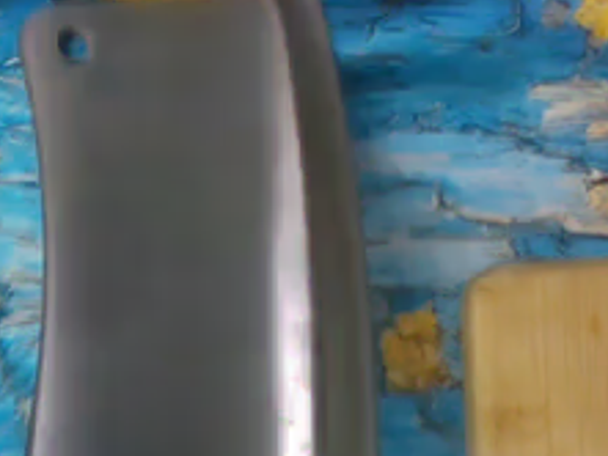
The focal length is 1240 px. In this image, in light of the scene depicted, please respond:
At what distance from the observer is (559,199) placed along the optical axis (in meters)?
0.373

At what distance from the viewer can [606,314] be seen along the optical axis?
1.184ft

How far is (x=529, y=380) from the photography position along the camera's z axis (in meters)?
0.359

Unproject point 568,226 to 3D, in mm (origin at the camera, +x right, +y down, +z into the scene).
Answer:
(74, 0, 373)

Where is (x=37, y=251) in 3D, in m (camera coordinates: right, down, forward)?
(-0.076, 0.006, 0.351)

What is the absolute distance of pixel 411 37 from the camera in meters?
0.365

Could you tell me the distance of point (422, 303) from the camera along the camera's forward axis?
0.368m

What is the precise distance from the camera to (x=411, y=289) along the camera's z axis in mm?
367

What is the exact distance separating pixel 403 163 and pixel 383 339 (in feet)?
0.166

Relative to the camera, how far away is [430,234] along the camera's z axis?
367mm

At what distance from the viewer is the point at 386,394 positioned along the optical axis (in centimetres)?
36.8

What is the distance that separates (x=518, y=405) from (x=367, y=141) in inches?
3.35

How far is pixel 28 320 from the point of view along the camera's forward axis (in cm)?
35.0

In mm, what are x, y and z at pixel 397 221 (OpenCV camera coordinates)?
(26, -2, 366)

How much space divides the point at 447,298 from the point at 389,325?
0.059 feet

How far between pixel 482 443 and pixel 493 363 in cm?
2.3
